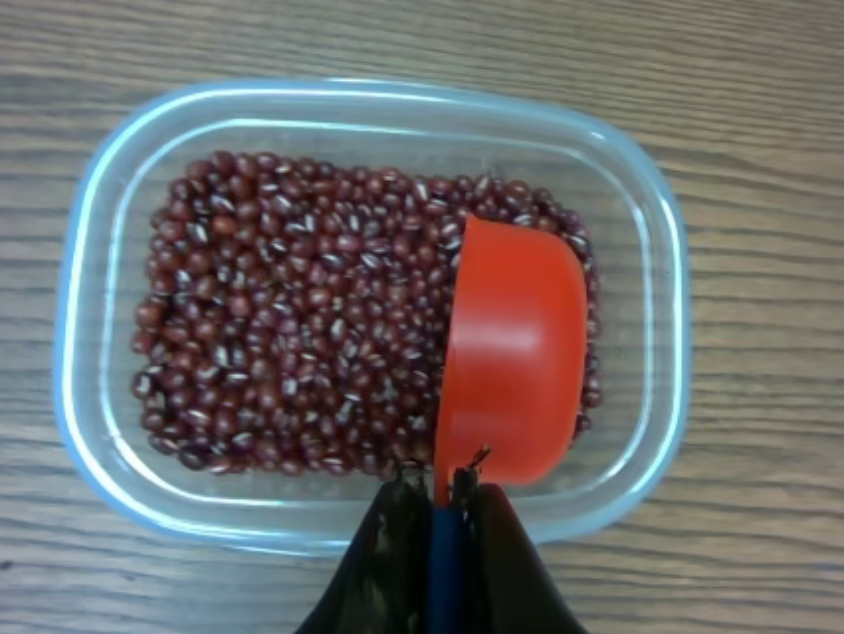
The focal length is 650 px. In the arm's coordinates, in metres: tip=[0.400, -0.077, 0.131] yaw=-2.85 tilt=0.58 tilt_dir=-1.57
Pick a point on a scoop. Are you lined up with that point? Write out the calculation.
Scoop: at (520, 304)
Spot straight below the gripper: (403, 441)
Offset right in the image ≈ 0.018 m
Offset up in the image ≈ 0.034 m
Image right, in the arm's axes = (cos(yaw), sin(yaw)) = (cos(-2.85), sin(-2.85)) = (-0.958, -0.287)
Image up, in the arm's axes = (-sin(yaw), cos(yaw)) = (0.287, -0.958)
Move = offset right × image right + offset up × image up = 0.018 × (-0.958, -0.287) + 0.034 × (0.287, -0.958) = (-0.007, -0.038) m
New position = tip + move = (0.400, -0.077) + (-0.007, -0.038) = (0.393, -0.115) m
Length of the move = √((-0.007)² + (-0.038)²) = 0.039 m
Lined up (within 0.02 m)? 0.039 ≥ 0.02, so no
